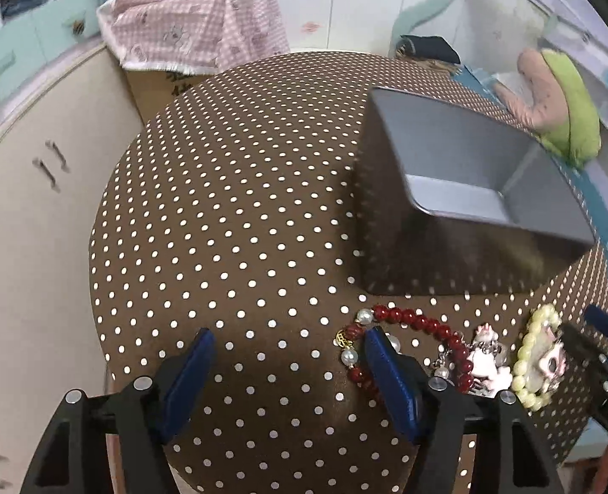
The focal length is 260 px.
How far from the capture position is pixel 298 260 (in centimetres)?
14.7

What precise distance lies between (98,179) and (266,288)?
86.9 centimetres

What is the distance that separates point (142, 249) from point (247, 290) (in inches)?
3.08

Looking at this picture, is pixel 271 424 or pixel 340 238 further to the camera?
pixel 340 238

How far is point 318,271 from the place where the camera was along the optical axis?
0.144 meters

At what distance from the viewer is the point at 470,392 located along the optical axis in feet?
0.343

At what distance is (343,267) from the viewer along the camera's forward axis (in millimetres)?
146

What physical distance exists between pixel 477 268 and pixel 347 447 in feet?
0.349

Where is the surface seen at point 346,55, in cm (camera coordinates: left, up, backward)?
(-7.3, 31.8, -34.6)

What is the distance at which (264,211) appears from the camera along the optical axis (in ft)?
0.539

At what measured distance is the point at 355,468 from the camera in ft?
0.294

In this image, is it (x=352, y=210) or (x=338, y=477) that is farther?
(x=352, y=210)

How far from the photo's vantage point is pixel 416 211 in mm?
80

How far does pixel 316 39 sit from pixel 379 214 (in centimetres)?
165.6

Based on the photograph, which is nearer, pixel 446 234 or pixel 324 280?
pixel 446 234

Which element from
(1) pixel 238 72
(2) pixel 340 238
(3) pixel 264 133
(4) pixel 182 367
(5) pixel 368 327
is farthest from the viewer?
(1) pixel 238 72

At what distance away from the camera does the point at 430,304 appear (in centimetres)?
13.5

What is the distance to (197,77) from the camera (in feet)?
2.463

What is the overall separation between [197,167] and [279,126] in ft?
0.264

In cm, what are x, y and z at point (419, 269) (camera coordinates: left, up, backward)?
(-5.3, -0.9, -11.2)

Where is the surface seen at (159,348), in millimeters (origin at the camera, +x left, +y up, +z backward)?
(76, -53, -116)

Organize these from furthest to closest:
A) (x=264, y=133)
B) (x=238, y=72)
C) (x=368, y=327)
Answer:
1. (x=238, y=72)
2. (x=264, y=133)
3. (x=368, y=327)

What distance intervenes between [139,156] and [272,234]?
160mm
